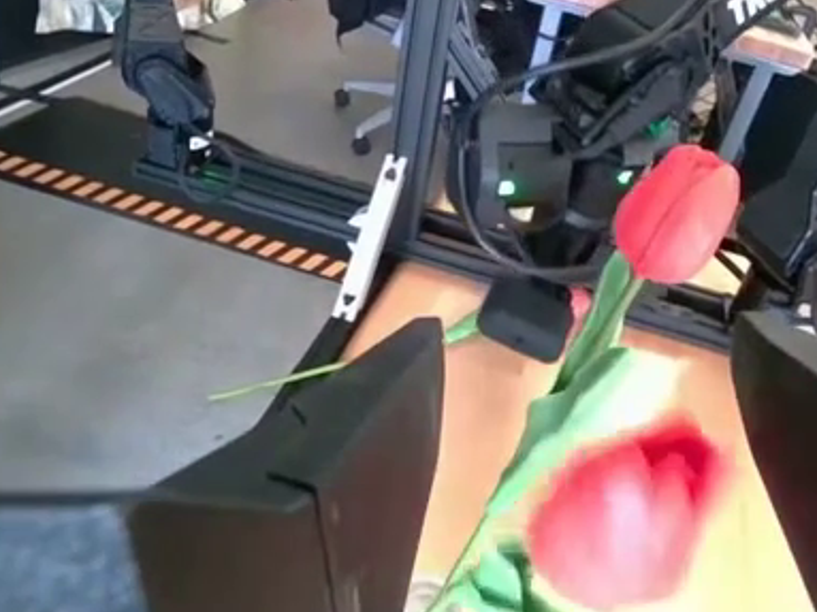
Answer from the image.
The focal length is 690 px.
From the end effector fingertips to the red bloom at (677,212) it is 125 millimeters.
